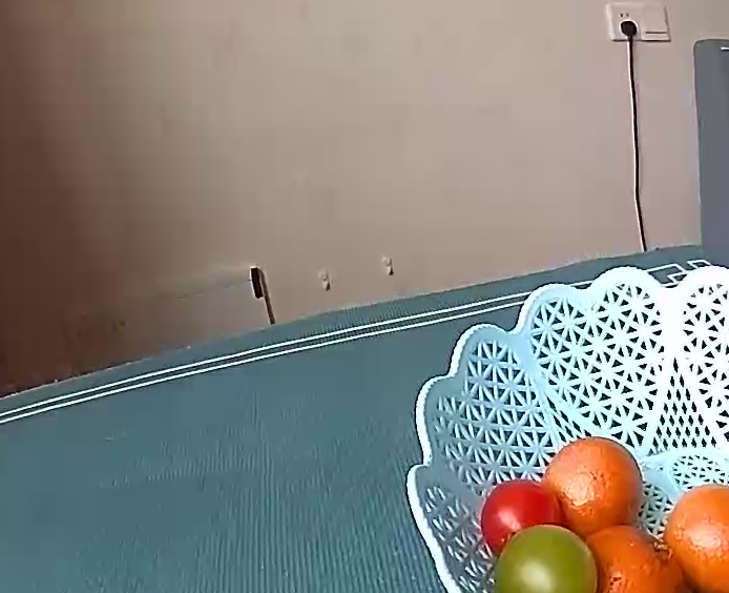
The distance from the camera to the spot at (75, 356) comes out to 132.4 cm.
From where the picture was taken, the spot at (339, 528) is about 24.8 cm away.
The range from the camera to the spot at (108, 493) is 28.8 cm.
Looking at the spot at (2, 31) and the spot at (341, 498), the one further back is the spot at (2, 31).
